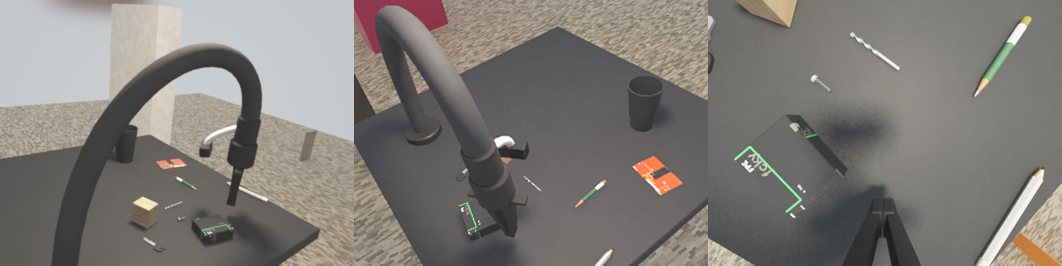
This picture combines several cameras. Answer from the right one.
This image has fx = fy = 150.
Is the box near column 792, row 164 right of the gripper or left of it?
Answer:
left
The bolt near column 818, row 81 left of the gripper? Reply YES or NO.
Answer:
YES
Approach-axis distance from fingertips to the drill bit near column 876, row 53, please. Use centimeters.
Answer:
4 cm
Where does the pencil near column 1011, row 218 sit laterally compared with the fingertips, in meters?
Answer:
right 0.14 m
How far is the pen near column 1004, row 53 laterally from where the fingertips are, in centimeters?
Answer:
right 12 cm
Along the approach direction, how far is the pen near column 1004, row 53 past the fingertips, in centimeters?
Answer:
4 cm
